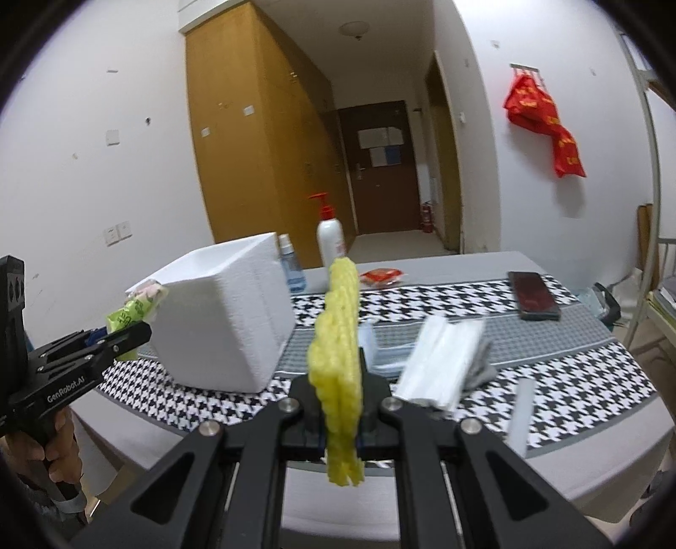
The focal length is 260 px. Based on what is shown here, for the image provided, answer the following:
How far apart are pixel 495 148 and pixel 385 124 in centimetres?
277.9

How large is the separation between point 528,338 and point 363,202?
12.460 ft

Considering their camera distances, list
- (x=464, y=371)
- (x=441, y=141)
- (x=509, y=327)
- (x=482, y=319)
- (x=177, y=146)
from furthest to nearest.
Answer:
1. (x=441, y=141)
2. (x=177, y=146)
3. (x=482, y=319)
4. (x=509, y=327)
5. (x=464, y=371)

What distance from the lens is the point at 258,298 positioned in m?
0.309

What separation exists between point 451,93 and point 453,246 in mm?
1695

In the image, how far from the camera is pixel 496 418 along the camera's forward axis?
0.196 meters

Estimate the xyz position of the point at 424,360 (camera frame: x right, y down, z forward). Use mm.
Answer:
(90, 76, 254)

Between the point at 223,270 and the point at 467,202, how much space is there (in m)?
1.998

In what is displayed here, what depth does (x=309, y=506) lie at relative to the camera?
15.7 centimetres

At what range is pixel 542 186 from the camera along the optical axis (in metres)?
1.012

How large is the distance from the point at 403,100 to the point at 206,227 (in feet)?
10.823

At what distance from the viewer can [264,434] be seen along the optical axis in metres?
0.062

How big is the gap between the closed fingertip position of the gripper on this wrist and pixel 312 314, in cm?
33.6

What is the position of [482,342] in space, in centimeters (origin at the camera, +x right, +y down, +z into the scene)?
(15.1, 5.7, 23.7)

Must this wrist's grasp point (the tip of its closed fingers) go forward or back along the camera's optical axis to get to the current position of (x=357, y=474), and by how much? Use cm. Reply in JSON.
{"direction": "back", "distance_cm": 4.9}

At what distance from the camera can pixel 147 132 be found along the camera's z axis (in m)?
0.996

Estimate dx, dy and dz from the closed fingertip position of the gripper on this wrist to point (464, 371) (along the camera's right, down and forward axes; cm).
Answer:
(11.6, 4.2, 8.3)

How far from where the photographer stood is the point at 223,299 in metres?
0.240

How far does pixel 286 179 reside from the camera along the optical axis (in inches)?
62.34

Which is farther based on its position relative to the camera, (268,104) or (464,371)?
(268,104)

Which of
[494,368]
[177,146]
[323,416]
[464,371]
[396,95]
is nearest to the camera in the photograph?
[323,416]

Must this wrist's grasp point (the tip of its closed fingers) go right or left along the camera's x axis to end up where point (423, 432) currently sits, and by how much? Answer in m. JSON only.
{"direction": "right", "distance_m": 0.022}

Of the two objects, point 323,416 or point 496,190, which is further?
point 496,190

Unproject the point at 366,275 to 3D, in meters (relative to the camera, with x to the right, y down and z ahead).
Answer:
(0.058, -0.026, 0.539)

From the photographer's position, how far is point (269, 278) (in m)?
0.344

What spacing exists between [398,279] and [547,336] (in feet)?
1.001

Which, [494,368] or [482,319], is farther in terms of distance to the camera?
[482,319]
